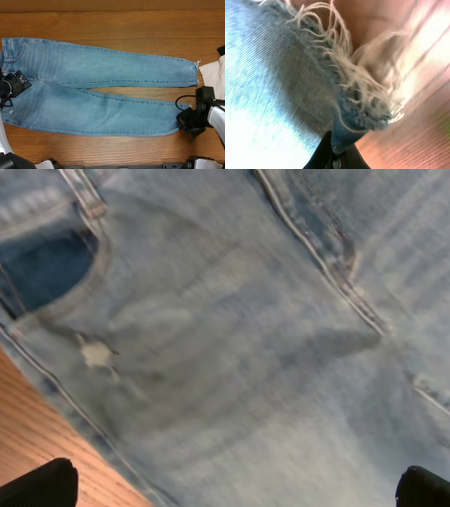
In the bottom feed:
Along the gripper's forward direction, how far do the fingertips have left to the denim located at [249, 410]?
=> Around 5.6 inches forward.
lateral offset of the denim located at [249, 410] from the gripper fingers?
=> Something like 0.3 inches to the right.
